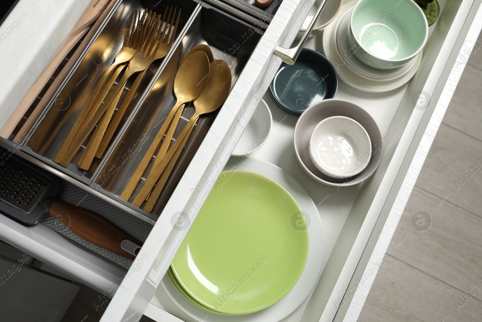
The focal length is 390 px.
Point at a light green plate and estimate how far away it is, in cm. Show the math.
Location: (242, 246)
Edge pixels: (212, 310), (273, 181)
Apparent size = √((273 - 212)² + (310 - 181)²) = 143 px
Actual size ≈ 19.5 cm
Depth = focal length × actual size / apparent size = 390 × 19.5 / 143 = 53.2 cm
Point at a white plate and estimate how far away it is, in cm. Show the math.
Location: (357, 62)
Edge pixels: (337, 31), (392, 78)
Apparent size = √((392 - 337)² + (78 - 31)²) = 72 px
Actual size ≈ 10.7 cm
Depth = focal length × actual size / apparent size = 390 × 10.7 / 72 = 58.0 cm
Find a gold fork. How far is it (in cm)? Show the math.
Location: (113, 104)
Edge pixels: (80, 166), (175, 8)
Apparent size = √((175 - 80)² + (166 - 8)²) = 184 px
Actual size ≈ 23.4 cm
Depth = focal length × actual size / apparent size = 390 × 23.4 / 184 = 49.6 cm
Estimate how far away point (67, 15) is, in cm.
44.6
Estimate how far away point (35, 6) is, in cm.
41.6
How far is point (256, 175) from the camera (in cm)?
54.0
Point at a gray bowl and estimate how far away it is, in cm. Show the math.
Location: (335, 111)
Edge pixels: (297, 121), (381, 157)
Apparent size = √((381 - 297)² + (157 - 121)²) = 91 px
Actual size ≈ 13.1 cm
Depth = focal length × actual size / apparent size = 390 × 13.1 / 91 = 56.1 cm
